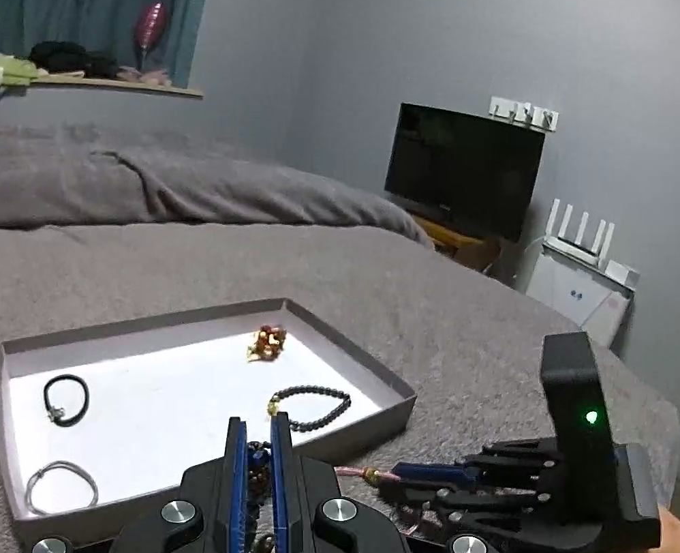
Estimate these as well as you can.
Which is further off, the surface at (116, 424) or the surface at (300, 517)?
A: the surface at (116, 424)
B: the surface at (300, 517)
A
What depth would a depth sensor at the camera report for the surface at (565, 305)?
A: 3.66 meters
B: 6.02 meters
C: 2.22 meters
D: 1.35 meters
D
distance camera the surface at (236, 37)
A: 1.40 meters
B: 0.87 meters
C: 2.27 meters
C
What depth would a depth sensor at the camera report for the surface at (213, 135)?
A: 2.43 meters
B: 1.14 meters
A
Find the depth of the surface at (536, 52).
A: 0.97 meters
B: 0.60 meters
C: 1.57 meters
C
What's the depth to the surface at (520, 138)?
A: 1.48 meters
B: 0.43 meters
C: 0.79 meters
A
